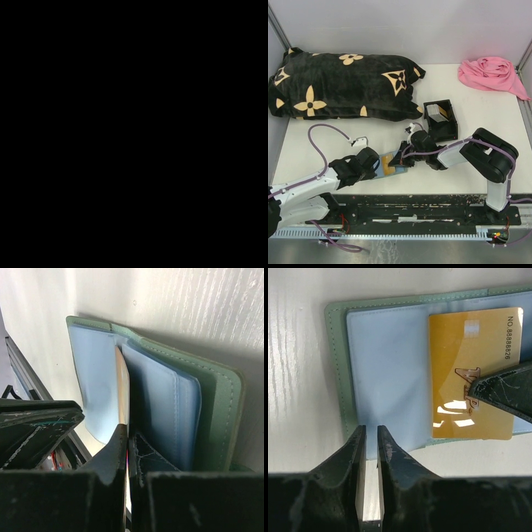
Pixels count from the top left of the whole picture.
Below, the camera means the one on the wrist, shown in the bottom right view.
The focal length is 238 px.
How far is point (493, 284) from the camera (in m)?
0.15
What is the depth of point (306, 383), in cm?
14.5
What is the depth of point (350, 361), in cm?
14.6
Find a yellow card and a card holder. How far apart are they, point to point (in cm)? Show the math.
Yellow card: at (467, 361), depth ≈ 14.7 cm
Card holder: at (335, 367), depth ≈ 14.6 cm
Offset in the image plane ≈ 8.2 cm
Depth offset = 14.7 − 14.6 = 0.1 cm
Total distance = √(offset in the image plane² + depth offset²) = √(8.2² + 0.1²) = 8.2 cm
